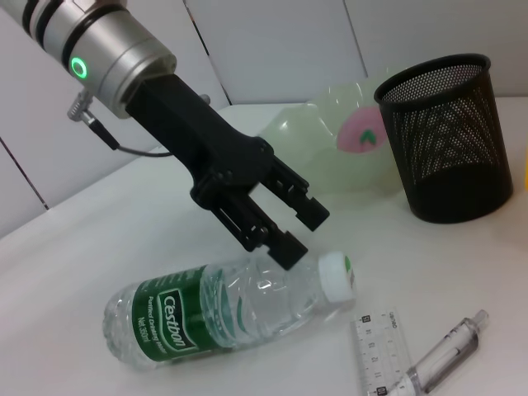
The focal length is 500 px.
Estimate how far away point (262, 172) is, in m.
0.32
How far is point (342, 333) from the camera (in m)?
0.32
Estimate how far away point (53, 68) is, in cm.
85.2
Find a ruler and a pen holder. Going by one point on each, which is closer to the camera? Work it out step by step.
Ruler: at (382, 354), depth ~ 28.2 cm
Pen holder: at (437, 105), depth ~ 33.6 cm
Compare the depths: 28.2 < 33.6
Closer: ruler
